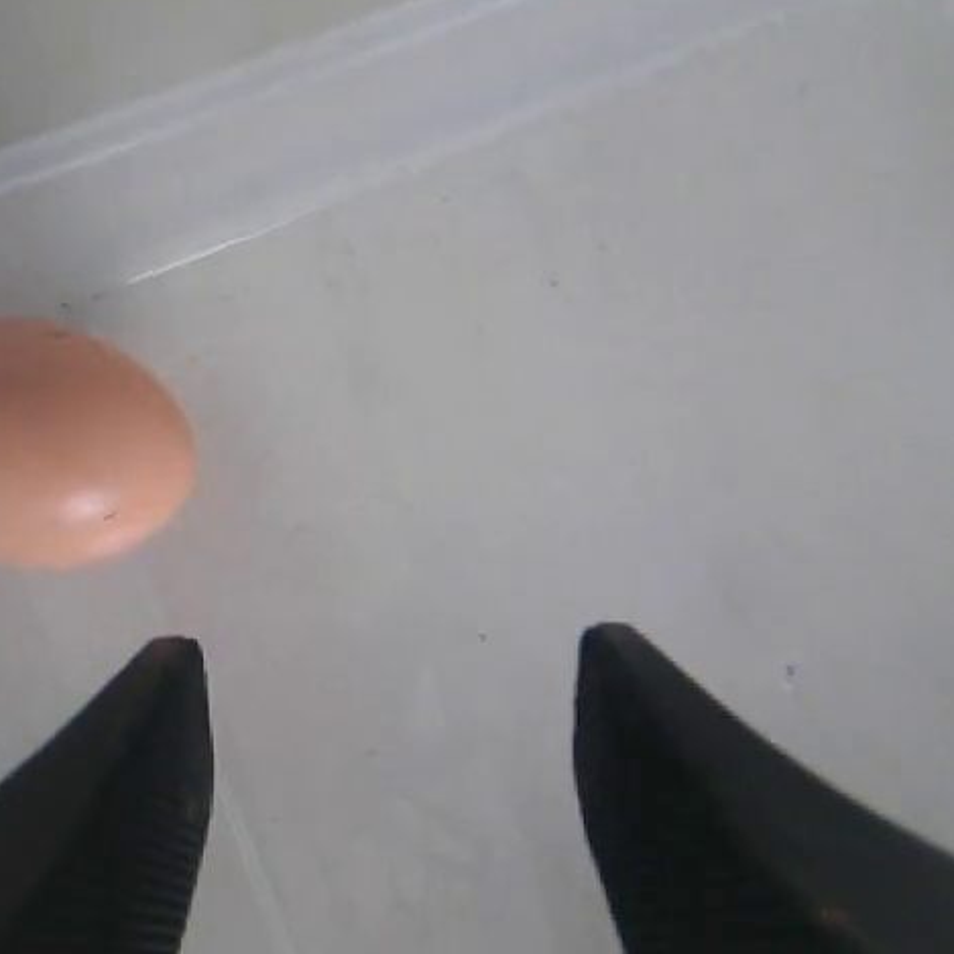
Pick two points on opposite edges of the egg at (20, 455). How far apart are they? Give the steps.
Actual size ≈ 4.2 cm
Opposite edges: (20, 318), (20, 564)
Apparent size = 564 − 318 = 246 px
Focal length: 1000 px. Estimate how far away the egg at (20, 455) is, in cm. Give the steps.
Distance = focal length × actual size / apparent size = 1000 × 4.2 / 246 = 17.1 cm
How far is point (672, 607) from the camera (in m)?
0.22
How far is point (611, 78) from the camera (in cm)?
22.5
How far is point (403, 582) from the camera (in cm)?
21.1
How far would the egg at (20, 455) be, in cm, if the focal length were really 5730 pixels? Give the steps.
Distance = focal length × actual size / apparent size = 5730 × 4.2 / 246 = 97.8 cm
